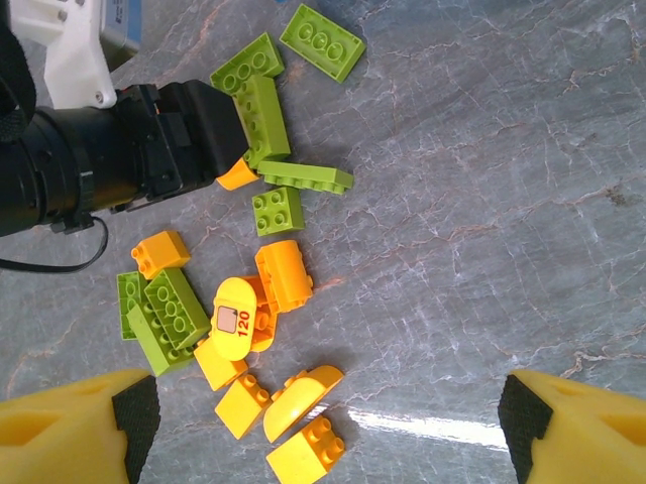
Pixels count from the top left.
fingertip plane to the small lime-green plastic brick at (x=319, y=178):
0.188 m
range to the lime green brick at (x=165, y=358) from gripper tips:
0.277 m
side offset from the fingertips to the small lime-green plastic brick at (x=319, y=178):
left by 0.006 m
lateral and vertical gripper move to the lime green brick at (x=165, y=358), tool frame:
left by 0.135 m and down by 0.160 m
